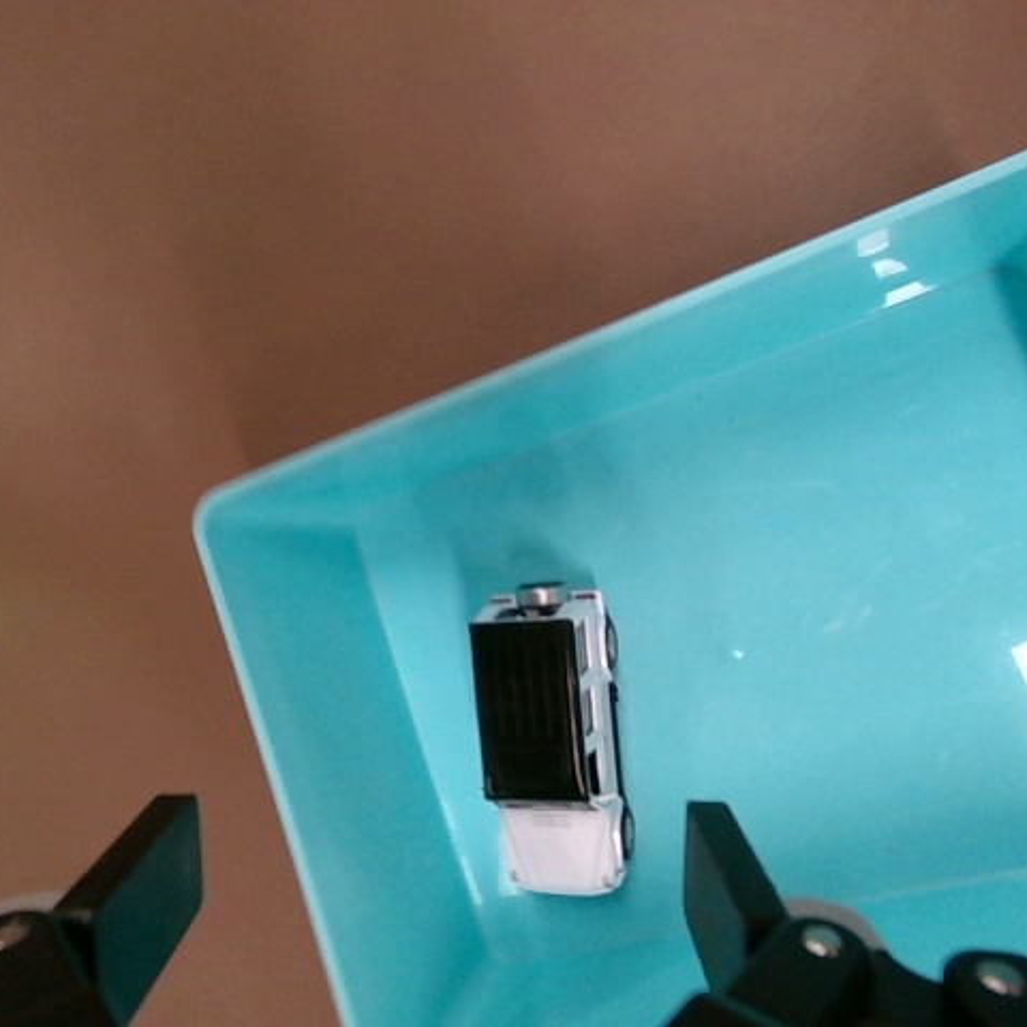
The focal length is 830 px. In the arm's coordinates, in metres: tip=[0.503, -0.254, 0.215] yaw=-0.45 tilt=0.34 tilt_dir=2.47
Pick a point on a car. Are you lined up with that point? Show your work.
Car: pixel (544, 640)
Going straight down, the gripper lands at: (632, 631)
Error right in the image ≈ -0.025 m
Error up in the image ≈ 0.004 m
Image right, in the arm's axes = (cos(yaw), sin(yaw)) = (cos(-0.45), sin(-0.45)) = (0.900, -0.435)
Image up, in the arm's axes = (-sin(yaw), cos(yaw)) = (0.435, 0.900)
Move = error right * image right + error up * image up = -0.025 * (0.900, -0.435) + 0.004 * (0.435, 0.900) = (-0.021, 0.014) m
Target = tip + move = (0.503, -0.254) + (-0.021, 0.014) = (0.482, -0.240) m
Distance to move = sqrt((-0.021)^2 + 0.014^2) = 0.025 m
Lined up (within 0.02 m)? 0.025 >= 0.02, so no
